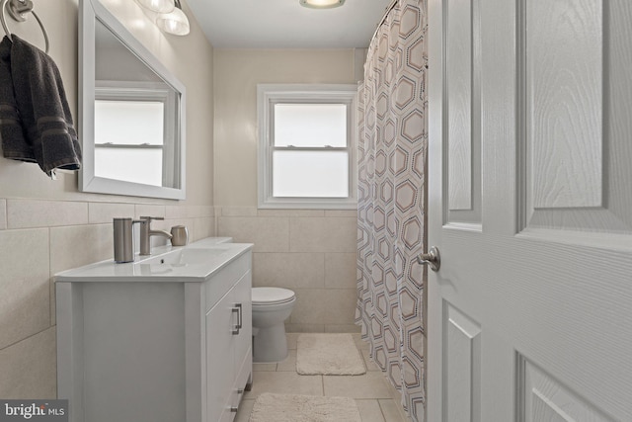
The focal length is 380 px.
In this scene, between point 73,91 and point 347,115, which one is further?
point 347,115

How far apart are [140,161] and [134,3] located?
2.47ft

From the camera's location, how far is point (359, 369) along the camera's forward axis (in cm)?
257

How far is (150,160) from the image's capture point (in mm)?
1979

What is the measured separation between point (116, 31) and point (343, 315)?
2.59m

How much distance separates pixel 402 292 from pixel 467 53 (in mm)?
1264

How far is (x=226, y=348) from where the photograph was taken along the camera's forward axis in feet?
5.33

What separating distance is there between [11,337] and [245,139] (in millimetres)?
2443

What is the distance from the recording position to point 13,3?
1.06 metres

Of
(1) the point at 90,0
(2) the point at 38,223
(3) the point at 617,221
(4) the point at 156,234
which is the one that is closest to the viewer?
(3) the point at 617,221

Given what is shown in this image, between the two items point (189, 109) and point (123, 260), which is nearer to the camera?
point (123, 260)

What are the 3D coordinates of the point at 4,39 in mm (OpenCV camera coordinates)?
(-825, -455, 1019)

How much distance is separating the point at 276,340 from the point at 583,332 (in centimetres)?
243

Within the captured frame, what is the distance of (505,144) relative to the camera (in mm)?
684

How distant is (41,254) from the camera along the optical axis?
1183 mm

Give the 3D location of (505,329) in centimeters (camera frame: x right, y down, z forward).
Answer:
(34, 21, 68)

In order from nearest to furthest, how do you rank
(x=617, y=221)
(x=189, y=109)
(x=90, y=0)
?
(x=617, y=221) → (x=90, y=0) → (x=189, y=109)

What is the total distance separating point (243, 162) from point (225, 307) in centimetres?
190

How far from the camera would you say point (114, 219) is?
1.53m

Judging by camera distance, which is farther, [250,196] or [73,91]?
[250,196]

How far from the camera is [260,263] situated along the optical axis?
3281 mm

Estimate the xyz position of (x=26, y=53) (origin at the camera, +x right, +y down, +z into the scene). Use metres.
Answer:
(-0.78, -0.42, 1.04)

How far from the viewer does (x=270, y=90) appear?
327cm
